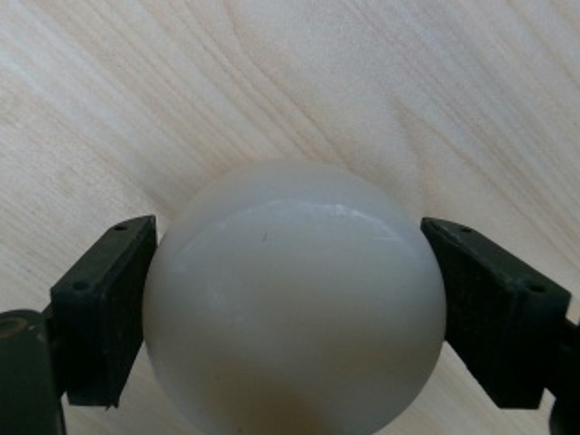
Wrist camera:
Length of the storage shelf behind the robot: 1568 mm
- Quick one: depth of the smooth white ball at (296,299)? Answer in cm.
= 7.6
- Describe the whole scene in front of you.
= My two black gripper fingers are on either side of a smooth, rounded, off-white object with a slight shine. Behind it is a light-coloured surface with wood grain running across it. Nothing else is in view besides the gripper.
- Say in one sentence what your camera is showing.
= A smooth, whitish round object sits between two black gripper fingers above a pale wood-grain surface.
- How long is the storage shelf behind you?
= 1568 mm
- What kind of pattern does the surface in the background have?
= Wood grain
